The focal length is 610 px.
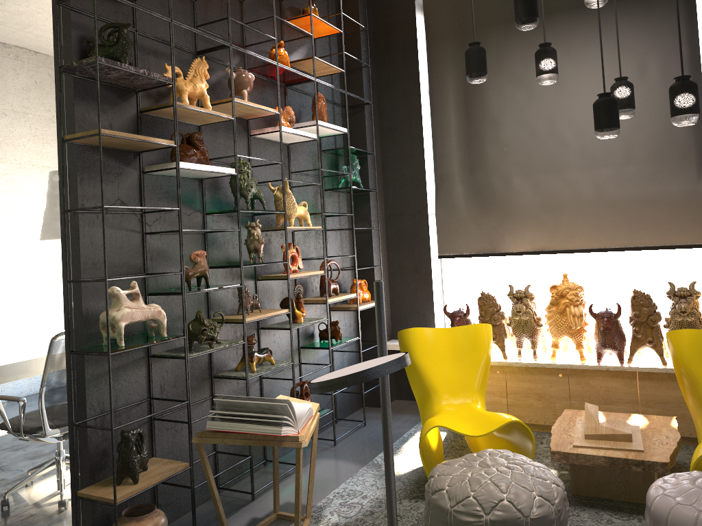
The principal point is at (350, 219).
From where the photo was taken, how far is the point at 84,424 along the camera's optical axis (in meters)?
2.94

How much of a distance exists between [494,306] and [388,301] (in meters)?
1.31

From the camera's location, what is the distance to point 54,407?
9.36ft

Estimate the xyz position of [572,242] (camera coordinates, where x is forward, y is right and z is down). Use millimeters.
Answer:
(4964, 1816, 194)

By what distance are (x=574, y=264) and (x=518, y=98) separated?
4.91 ft

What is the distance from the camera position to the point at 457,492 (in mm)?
2783

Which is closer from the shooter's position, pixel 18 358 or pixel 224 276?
pixel 18 358

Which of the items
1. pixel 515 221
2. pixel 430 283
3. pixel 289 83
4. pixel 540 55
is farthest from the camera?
pixel 430 283

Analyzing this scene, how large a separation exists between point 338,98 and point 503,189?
1667 mm

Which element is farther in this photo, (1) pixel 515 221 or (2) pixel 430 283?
(2) pixel 430 283

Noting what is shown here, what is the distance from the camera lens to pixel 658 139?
468cm

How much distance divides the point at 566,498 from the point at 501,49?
3669mm

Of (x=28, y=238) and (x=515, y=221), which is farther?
(x=515, y=221)

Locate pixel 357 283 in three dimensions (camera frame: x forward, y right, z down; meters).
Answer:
(4.96, 0.05, 0.53)

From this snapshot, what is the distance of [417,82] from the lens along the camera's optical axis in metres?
5.60

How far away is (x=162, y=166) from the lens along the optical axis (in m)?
3.29

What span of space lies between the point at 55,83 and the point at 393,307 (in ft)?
11.9

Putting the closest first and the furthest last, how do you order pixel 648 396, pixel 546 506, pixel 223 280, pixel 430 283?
1. pixel 546 506
2. pixel 223 280
3. pixel 648 396
4. pixel 430 283

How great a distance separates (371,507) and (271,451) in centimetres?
106

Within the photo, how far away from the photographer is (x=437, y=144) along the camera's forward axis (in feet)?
18.1

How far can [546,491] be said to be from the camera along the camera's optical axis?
2760 mm

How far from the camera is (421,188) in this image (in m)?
5.57

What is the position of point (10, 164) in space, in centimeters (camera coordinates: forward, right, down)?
(274, -154, -25)
